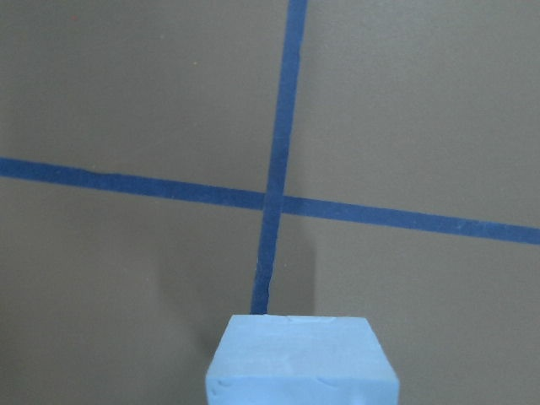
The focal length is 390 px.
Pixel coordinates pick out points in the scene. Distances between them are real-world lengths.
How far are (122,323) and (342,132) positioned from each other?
0.161 metres

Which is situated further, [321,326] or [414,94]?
[414,94]

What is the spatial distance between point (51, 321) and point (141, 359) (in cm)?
5.3

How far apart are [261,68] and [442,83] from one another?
101mm

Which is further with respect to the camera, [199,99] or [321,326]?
[199,99]

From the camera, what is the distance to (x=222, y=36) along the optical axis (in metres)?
0.207

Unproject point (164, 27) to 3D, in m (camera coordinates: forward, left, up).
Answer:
(0.204, 0.055, 0.092)

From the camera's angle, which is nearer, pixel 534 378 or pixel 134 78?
pixel 134 78

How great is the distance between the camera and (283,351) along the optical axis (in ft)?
0.452

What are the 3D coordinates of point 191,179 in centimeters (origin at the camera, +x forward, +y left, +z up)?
(21.2, 4.3, 1.4)

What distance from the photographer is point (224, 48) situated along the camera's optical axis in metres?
0.207

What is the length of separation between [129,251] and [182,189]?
0.045m

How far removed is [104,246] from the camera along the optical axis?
0.212m

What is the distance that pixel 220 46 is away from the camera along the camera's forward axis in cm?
20.7

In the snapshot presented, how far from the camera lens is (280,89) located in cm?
21.1

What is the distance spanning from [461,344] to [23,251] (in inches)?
9.97

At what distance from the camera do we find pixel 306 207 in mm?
218

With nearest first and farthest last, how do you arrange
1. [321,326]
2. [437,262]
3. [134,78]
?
[321,326] → [134,78] → [437,262]

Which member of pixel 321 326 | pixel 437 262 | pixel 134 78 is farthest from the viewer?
pixel 437 262

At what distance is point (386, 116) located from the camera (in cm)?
21.7

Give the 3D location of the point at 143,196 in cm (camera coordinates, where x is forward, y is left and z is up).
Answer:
(21.1, 6.8, 0.4)

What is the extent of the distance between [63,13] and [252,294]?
179 mm

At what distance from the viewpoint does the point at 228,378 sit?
12.3 centimetres
